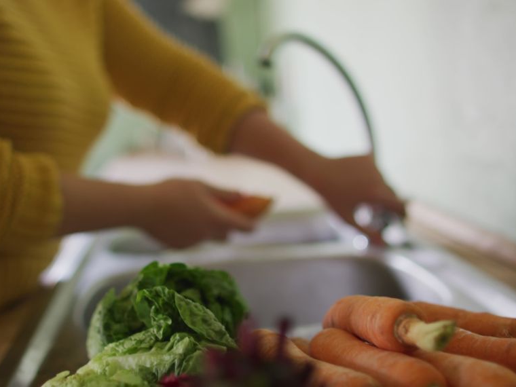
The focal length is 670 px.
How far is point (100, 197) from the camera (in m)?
0.833
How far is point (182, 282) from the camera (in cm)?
67.3
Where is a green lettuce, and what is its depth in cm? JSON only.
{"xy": [177, 281], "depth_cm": 67.0}
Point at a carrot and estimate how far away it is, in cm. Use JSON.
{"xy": [495, 323], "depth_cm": 61.9}
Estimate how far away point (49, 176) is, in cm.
78.5
